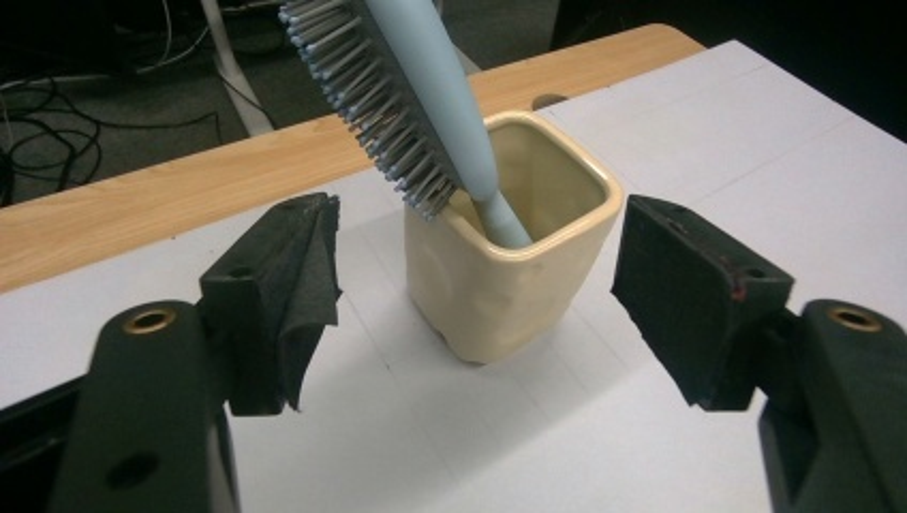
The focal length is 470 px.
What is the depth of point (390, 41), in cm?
12.6
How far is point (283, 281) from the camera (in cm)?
8.3
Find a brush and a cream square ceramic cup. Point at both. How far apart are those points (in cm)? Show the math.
Brush: pixel (373, 43), depth ≈ 12.9 cm
Cream square ceramic cup: pixel (493, 293), depth ≈ 20.1 cm
Gap across the image ≈ 8.5 cm
Depth gap = 20.1 − 12.9 = 7.2 cm
Straight-line distance = √(gap across the image² + depth gap²) = √(8.5² + 7.2²) = 11.1 cm
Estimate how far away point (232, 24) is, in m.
1.747
